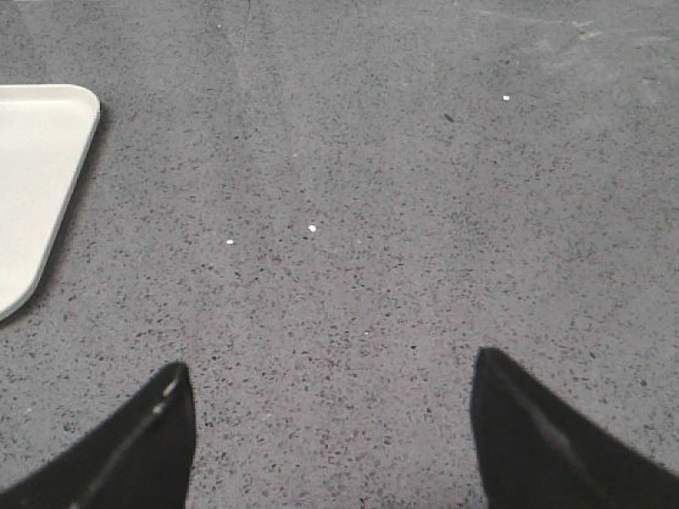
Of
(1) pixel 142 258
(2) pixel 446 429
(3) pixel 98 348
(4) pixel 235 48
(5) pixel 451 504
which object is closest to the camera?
(5) pixel 451 504

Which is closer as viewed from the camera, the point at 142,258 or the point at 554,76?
the point at 142,258

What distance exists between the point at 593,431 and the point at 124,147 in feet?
1.349

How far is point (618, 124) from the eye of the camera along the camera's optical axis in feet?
1.498

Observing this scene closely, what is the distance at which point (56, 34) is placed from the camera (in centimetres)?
53.3

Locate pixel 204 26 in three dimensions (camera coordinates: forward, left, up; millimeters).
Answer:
(545, 124, 210)

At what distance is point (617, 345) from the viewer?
0.332 m

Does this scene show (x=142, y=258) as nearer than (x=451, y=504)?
No

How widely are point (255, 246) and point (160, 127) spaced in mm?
145

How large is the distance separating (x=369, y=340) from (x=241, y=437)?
0.085m

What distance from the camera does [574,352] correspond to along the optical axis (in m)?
0.329

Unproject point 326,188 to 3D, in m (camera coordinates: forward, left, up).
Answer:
(0.410, 0.009, 0.046)

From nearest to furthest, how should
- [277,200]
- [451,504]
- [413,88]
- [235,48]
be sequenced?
[451,504] < [277,200] < [413,88] < [235,48]

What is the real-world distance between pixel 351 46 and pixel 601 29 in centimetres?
22.8

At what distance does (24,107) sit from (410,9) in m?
0.350

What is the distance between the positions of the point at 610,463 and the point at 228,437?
0.245 m

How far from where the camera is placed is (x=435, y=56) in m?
0.517

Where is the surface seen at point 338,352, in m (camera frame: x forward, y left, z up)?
(0.327, 0.001, -0.053)

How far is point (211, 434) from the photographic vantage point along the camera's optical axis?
0.973 ft

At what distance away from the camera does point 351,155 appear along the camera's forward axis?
0.432 metres

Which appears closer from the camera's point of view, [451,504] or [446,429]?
[451,504]

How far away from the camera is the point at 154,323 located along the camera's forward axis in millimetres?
337

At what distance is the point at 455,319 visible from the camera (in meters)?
0.342
